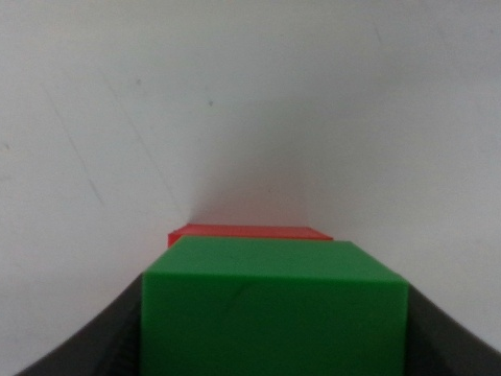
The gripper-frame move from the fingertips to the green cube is 0.0 inches to the right, 0.6 inches up and 0.8 inches back.
